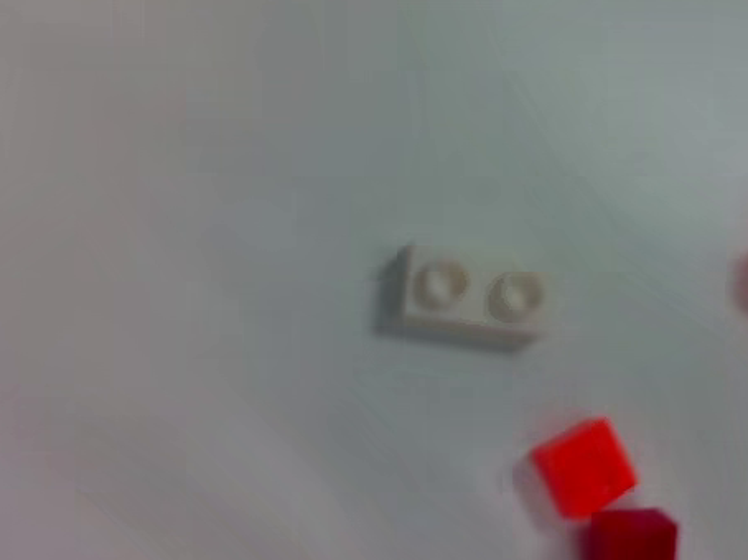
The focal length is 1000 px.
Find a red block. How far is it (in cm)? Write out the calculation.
Location: (585, 468)
Endpoints: (567, 432), (604, 506)
Apparent size = sqrt((604 - 567)**2 + (506 - 432)**2) = 83 px
Actual size ~ 1.6 cm
Distance = focal length * actual size / apparent size = 1000 * 1.6 / 83 = 19.3 cm
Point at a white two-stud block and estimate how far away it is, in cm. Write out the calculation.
Location: (467, 295)
Endpoints: (404, 283), (547, 309)
Apparent size = sqrt((547 - 404)**2 + (309 - 283)**2) = 145 px
Actual size ~ 3.0 cm
Distance = focal length * actual size / apparent size = 1000 * 3.0 / 145 = 20.7 cm
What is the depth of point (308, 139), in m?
0.21
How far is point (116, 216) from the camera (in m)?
0.19
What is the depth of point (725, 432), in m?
0.22
